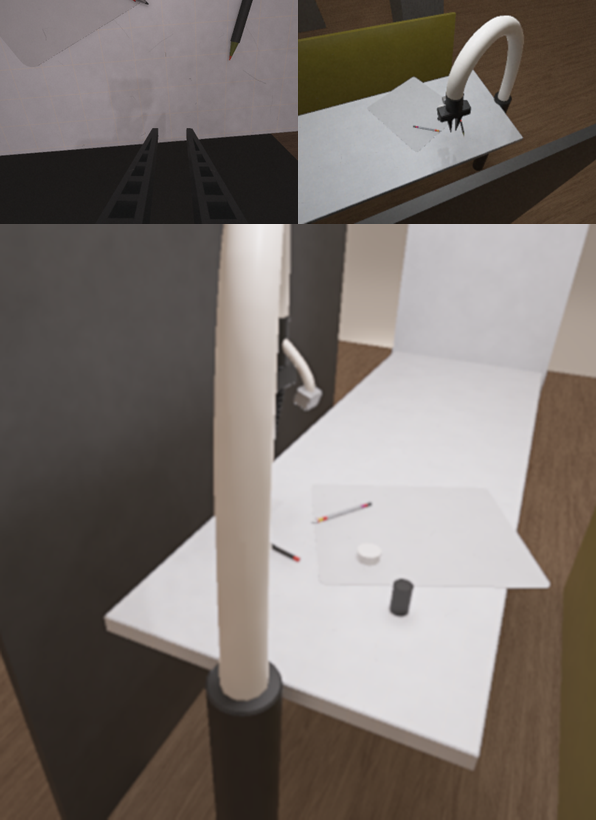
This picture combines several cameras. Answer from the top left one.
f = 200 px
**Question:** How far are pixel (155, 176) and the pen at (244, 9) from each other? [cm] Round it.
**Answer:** ~45 cm

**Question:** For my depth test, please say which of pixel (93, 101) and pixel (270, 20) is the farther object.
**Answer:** pixel (93, 101)

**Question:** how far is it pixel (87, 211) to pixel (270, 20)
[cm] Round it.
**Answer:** ~49 cm

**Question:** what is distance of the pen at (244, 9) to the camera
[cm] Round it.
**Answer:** ~18 cm

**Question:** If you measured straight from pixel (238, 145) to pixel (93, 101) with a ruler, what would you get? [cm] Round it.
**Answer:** ~50 cm

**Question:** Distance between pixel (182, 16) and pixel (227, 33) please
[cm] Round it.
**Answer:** ~5 cm

